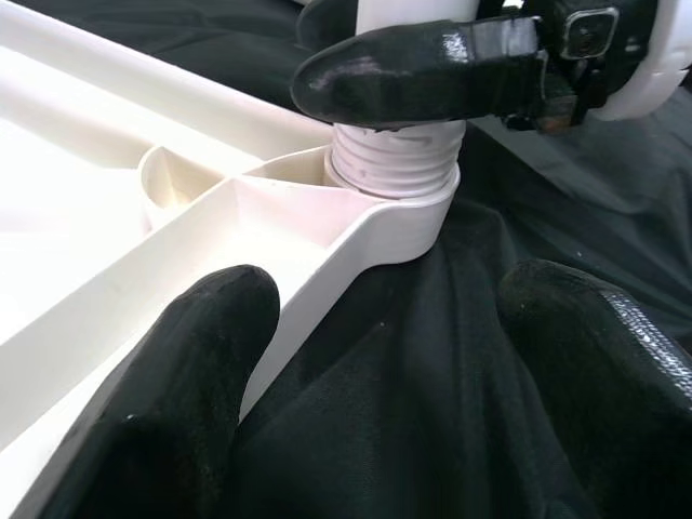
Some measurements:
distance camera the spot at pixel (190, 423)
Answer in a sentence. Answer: The estimated depth of the spot at pixel (190, 423) from the camera is 60 millimetres.
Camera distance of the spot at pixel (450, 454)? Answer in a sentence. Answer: Looking through the camera, the spot at pixel (450, 454) is about 117 millimetres away.
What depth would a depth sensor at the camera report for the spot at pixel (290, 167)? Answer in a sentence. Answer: Seen from the camera, the spot at pixel (290, 167) lies at a depth of 159 millimetres.
